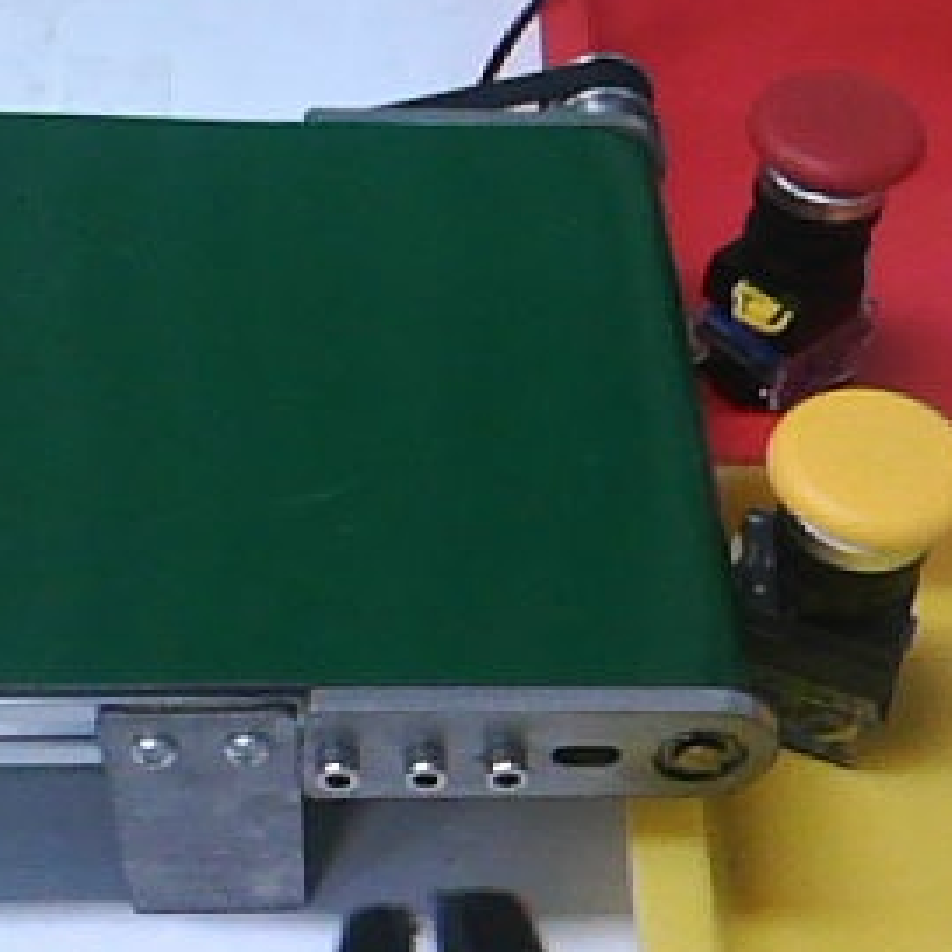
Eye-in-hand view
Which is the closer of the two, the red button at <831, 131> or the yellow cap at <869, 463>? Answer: the yellow cap
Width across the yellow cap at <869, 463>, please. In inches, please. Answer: 1.4 inches
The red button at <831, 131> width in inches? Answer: 1.4 inches
